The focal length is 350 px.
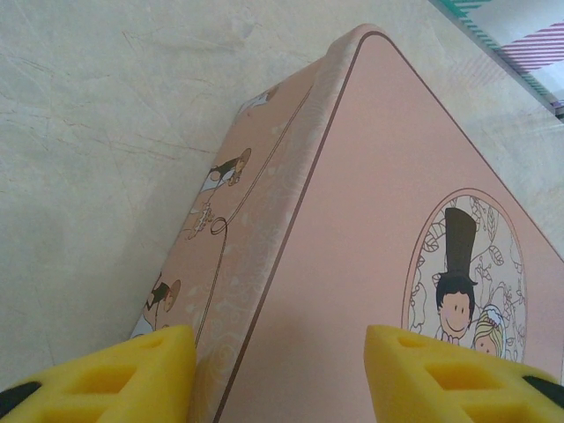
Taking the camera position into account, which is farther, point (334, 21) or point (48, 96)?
point (334, 21)

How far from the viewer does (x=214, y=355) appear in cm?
9.3

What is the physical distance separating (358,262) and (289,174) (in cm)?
3.9

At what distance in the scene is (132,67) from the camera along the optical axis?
0.517ft

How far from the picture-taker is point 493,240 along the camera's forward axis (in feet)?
0.589

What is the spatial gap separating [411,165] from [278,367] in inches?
3.75

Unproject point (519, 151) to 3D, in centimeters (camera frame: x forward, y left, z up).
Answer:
(42.5, -30.1, 7.6)

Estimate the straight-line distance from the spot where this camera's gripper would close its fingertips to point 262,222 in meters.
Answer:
0.037

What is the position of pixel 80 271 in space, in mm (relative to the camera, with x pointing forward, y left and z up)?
(141, 81, -24)

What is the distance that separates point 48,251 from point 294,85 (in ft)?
0.399

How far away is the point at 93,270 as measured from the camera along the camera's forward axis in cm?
14.4

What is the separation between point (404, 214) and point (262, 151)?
0.062m

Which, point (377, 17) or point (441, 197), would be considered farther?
point (377, 17)

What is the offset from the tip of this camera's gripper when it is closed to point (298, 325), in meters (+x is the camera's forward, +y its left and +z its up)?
(0.009, -0.005, 0.002)

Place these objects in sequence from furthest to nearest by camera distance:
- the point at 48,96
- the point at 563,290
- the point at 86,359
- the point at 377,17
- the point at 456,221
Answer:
the point at 377,17, the point at 563,290, the point at 456,221, the point at 48,96, the point at 86,359

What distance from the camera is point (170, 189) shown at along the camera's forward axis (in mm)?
165

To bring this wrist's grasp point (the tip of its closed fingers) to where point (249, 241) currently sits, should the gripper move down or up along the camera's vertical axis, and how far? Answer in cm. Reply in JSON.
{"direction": "up", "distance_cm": 2.6}

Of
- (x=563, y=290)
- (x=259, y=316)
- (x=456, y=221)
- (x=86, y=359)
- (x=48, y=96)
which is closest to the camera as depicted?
(x=86, y=359)

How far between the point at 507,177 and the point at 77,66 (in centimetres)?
43.6

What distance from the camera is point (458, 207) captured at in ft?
0.532

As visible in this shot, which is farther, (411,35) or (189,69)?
(411,35)

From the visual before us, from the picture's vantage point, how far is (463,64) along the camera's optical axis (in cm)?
35.0

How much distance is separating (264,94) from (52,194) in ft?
0.346

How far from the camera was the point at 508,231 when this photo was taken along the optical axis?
0.190 meters

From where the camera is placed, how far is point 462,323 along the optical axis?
5.94 inches

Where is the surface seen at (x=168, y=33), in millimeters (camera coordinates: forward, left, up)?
(168, 53, 88)

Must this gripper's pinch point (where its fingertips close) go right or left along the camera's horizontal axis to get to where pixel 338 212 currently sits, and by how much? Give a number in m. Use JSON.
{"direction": "right", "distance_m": 0.020}
